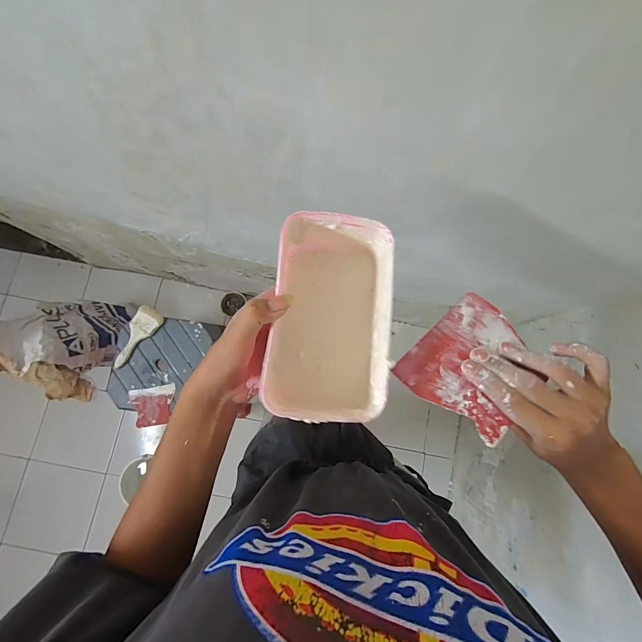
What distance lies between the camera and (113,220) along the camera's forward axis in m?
0.895

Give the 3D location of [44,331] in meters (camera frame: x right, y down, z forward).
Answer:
(-0.830, 0.030, 1.034)

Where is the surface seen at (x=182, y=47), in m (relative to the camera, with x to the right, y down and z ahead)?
(-0.131, -0.259, 0.321)

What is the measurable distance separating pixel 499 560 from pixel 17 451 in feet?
5.796

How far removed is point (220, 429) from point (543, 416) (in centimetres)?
29.0

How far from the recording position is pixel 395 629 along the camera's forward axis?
179 millimetres

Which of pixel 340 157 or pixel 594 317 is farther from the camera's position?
pixel 594 317

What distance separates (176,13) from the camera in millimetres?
291

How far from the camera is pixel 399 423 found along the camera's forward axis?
1.375m

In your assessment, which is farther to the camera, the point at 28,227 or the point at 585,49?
the point at 28,227

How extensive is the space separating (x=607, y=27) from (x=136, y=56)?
0.410 meters

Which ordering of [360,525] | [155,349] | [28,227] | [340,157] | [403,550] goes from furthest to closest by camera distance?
[28,227] → [155,349] → [340,157] → [360,525] → [403,550]

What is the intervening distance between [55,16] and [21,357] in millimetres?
952

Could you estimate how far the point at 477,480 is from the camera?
1143 millimetres

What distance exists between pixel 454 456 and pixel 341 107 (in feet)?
4.486

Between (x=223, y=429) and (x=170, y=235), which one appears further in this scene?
(x=170, y=235)

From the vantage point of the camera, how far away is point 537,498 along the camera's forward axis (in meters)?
0.848

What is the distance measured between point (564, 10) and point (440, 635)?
0.405 meters

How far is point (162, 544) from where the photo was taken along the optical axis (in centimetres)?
32.4

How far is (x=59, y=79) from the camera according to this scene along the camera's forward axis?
0.417 meters

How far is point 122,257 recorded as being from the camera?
4.182 feet

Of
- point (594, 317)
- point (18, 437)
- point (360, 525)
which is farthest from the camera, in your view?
point (18, 437)

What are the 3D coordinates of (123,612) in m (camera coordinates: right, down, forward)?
(-0.141, 0.209, 0.246)
